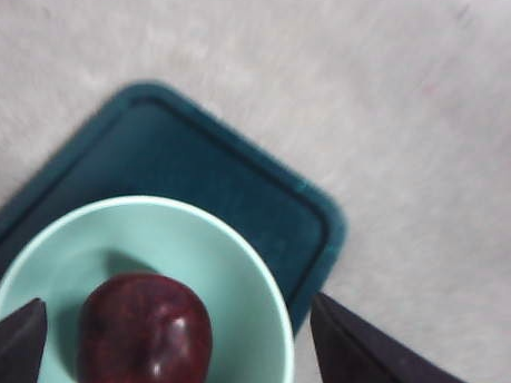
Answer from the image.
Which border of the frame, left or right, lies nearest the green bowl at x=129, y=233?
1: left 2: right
1: left
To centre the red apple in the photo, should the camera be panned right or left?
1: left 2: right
1: left
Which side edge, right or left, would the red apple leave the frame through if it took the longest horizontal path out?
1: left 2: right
2: right
